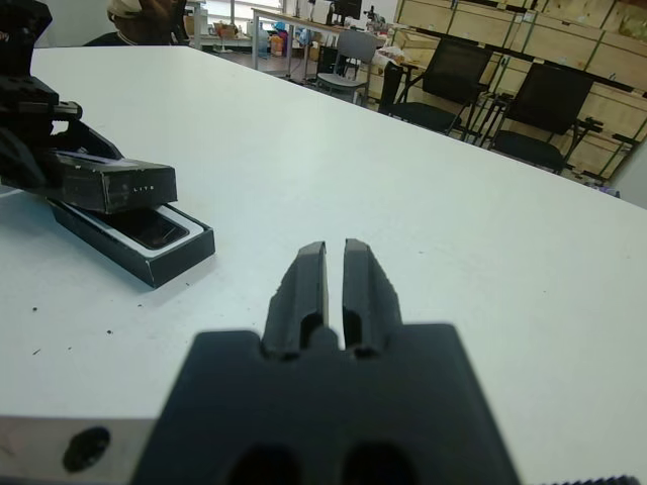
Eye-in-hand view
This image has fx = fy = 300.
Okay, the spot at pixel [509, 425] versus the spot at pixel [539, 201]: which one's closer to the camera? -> spot at pixel [509, 425]
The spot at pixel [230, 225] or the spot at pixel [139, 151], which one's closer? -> spot at pixel [230, 225]
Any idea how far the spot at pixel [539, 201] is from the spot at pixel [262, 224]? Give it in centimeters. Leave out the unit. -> 40.6
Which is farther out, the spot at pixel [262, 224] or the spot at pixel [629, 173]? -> spot at pixel [629, 173]
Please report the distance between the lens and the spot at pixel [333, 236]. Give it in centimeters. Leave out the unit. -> 26.3
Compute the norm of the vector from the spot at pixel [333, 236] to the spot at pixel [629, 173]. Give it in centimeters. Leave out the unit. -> 287.1
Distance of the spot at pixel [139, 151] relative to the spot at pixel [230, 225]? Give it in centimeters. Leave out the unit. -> 16.8
